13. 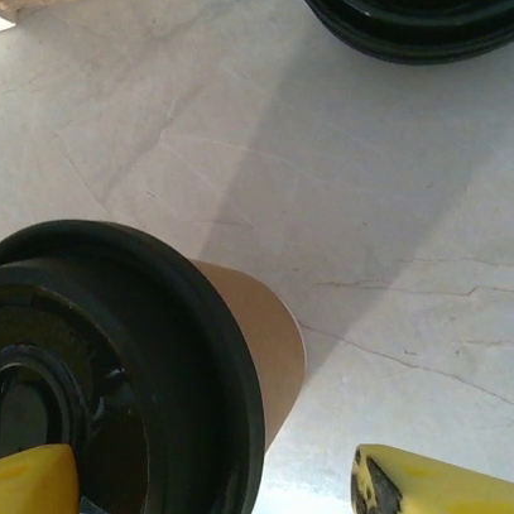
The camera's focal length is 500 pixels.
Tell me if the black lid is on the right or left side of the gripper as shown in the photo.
left
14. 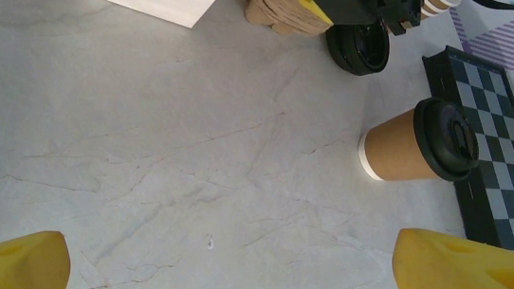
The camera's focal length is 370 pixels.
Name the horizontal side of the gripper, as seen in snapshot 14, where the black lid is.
right
